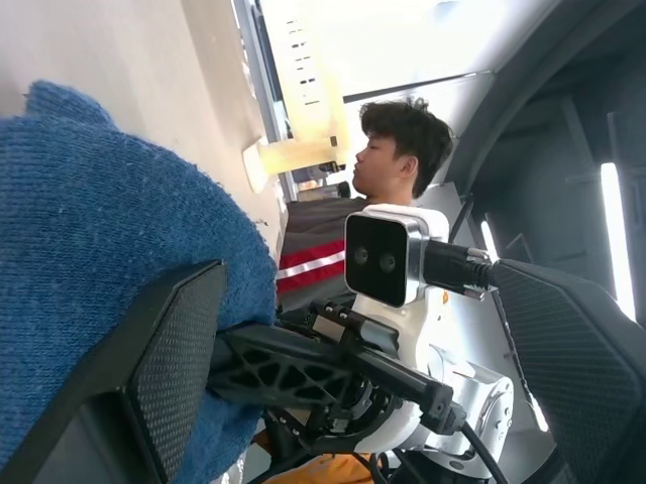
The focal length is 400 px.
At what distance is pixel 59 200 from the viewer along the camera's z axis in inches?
2.93

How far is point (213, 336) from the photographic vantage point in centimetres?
8.8

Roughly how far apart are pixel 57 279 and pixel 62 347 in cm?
1.3

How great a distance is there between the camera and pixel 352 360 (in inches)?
5.77

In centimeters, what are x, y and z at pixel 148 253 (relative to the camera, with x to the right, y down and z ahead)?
(-3.9, 0.2, 8.8)

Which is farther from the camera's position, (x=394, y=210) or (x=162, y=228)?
(x=394, y=210)

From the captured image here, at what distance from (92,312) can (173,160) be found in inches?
1.45

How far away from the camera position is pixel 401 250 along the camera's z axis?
16.4 cm

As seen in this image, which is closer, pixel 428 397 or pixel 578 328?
pixel 578 328

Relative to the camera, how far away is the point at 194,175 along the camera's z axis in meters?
0.094

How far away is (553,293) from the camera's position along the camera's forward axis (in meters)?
0.072

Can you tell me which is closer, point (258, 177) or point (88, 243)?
point (88, 243)

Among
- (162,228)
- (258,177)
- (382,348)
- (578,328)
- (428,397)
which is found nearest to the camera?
(578,328)

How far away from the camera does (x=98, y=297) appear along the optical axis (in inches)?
3.21

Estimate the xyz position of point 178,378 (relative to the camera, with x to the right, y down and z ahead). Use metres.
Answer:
(-0.025, 0.024, 0.069)

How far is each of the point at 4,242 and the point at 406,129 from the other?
0.882m

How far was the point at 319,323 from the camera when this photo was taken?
173mm

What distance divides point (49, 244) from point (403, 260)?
4.87 inches

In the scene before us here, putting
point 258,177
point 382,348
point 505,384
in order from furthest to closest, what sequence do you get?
point 258,177 → point 505,384 → point 382,348

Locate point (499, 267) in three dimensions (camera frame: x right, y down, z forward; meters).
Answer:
(0.041, 0.006, 0.093)

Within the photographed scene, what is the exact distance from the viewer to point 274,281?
133 mm

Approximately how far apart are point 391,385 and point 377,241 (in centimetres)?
6.3

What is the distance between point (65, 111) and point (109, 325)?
4.9 cm
